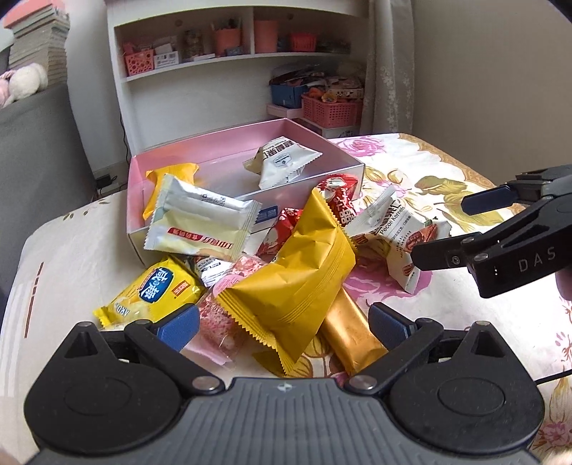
100 mm: is the glossy white packet @ 193,220 wider than that?
A. Yes
B. No
Answer: B
Could you estimate how far the glossy white packet @ 193,220 is from the camera?
A. 306 mm
B. 205 mm
Answer: B
Q: distance between the pink box @ 219,154 and the yellow packet @ 282,302?
A. 310 mm
B. 574 mm
C. 1064 mm
D. 167 mm
Answer: A
